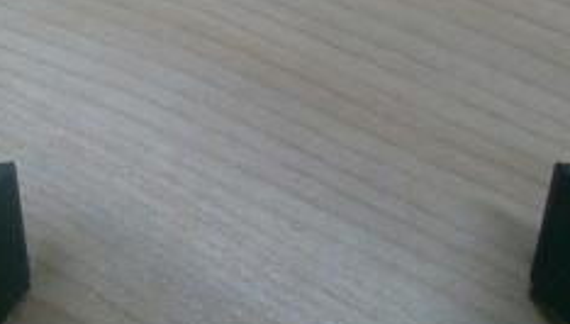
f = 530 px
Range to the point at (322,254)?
0.102 meters.
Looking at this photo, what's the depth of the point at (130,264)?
0.097 meters.
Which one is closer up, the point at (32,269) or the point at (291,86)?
The point at (32,269).
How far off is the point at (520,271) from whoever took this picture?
0.104 meters.
